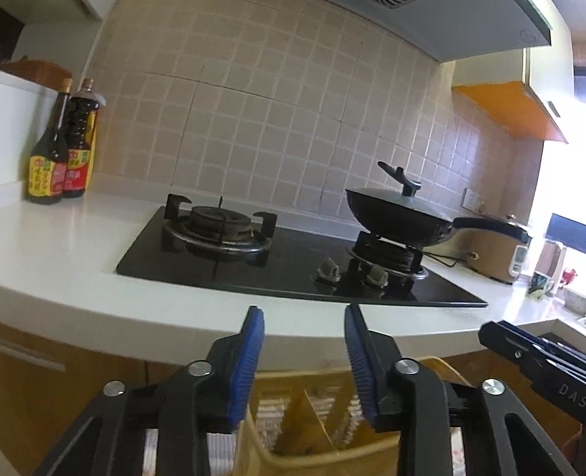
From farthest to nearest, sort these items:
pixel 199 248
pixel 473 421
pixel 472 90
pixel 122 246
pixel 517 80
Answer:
pixel 472 90 > pixel 517 80 > pixel 199 248 > pixel 122 246 > pixel 473 421

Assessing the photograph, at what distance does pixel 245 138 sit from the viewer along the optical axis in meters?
0.797

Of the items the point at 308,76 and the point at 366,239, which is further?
the point at 308,76

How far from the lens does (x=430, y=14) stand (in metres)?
0.628

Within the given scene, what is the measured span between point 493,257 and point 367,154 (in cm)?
63.8

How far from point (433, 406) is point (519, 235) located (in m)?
0.491

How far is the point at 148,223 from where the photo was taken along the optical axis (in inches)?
20.34

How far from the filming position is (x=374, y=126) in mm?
898

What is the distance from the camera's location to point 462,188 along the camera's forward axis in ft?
3.580

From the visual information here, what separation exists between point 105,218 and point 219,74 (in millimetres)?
509

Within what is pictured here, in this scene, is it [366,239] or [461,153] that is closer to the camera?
[366,239]

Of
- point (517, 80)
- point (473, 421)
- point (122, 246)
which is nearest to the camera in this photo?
point (473, 421)

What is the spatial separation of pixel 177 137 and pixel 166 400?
2.636 feet

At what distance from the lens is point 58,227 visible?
1.230ft

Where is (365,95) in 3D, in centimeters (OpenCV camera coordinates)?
(23.3, -47.1, 85.7)

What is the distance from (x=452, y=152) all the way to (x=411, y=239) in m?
0.661

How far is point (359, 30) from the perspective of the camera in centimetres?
77.9

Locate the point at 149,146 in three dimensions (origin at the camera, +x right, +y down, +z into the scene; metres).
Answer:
(-0.404, -0.257, 0.720)

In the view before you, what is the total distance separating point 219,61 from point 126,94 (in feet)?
0.933

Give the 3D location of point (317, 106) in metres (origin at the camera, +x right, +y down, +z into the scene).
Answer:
(0.073, -0.402, 0.828)

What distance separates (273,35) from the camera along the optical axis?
2.364 ft

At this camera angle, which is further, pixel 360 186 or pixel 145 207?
pixel 360 186

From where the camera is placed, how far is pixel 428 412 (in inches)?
2.27
